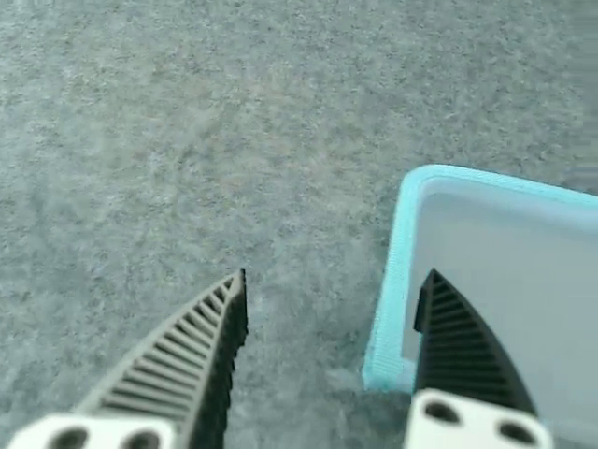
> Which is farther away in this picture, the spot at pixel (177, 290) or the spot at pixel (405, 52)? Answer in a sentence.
For the spot at pixel (177, 290) versus the spot at pixel (405, 52), the deeper object is the spot at pixel (405, 52).
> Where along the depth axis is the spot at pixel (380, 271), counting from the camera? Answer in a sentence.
From where the picture was taken, the spot at pixel (380, 271) is about 21.7 cm away.
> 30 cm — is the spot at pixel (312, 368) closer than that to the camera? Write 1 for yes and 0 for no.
1
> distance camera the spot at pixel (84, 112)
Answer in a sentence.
Measured from the camera, the spot at pixel (84, 112) is 25.2 cm away.
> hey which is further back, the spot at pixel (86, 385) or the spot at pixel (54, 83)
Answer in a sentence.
For the spot at pixel (86, 385) versus the spot at pixel (54, 83), the deeper object is the spot at pixel (54, 83).
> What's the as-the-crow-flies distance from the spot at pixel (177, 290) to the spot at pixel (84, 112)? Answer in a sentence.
Measured in 3D, the distance from the spot at pixel (177, 290) to the spot at pixel (84, 112) is 12.8 cm.
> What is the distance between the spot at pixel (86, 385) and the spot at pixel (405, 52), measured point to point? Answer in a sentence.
Going straight from the spot at pixel (86, 385) to the spot at pixel (405, 52) covers 27.1 cm.
